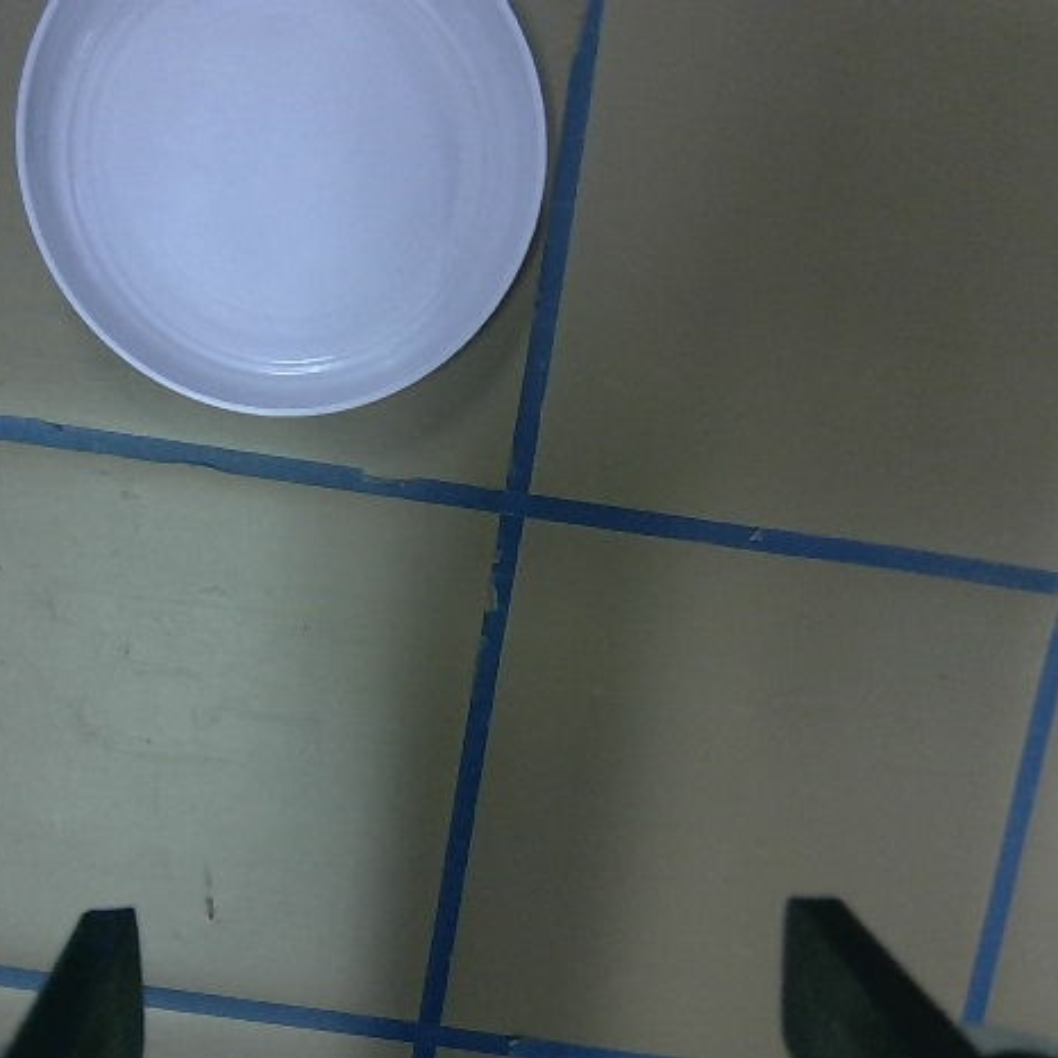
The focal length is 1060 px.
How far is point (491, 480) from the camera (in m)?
0.448
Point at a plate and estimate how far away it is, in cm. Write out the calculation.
Position in the image: (284, 194)
Opposite edges: (26, 207), (539, 207)
Apparent span = 539 − 26 = 513 px
Actual span ≈ 19.8 cm
Depth = focal length × actual span ÷ apparent span = 1060 × 19.8 ÷ 513 = 40.9 cm
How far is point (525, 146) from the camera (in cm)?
41.2
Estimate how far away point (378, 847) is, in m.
0.473
